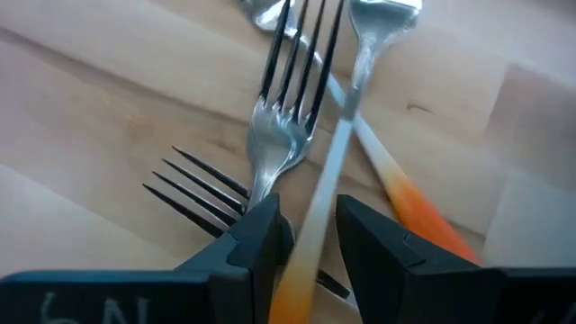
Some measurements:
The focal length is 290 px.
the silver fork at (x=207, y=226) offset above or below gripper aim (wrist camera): down by 8 millimeters
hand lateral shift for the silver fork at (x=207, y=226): left by 41 millimeters
